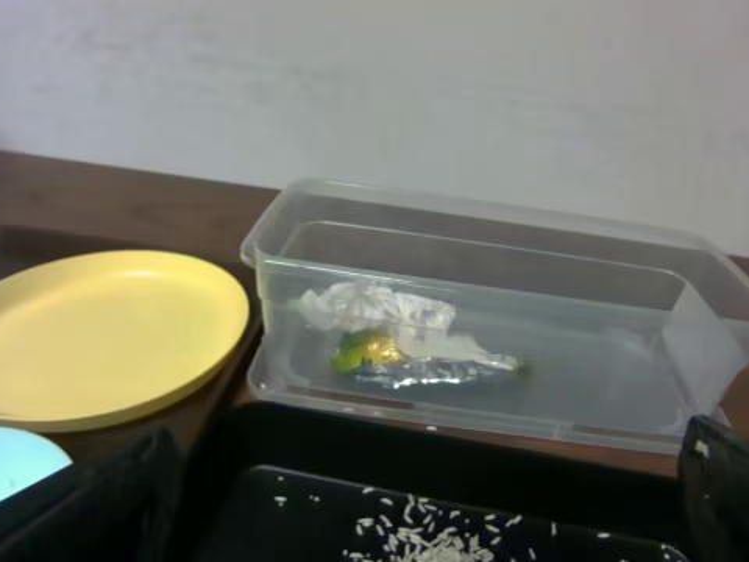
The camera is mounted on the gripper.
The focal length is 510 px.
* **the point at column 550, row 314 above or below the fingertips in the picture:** above
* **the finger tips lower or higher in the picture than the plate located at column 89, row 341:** lower
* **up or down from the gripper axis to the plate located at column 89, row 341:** down
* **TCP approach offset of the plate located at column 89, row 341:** 22.2 centimeters
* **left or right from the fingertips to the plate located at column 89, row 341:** left
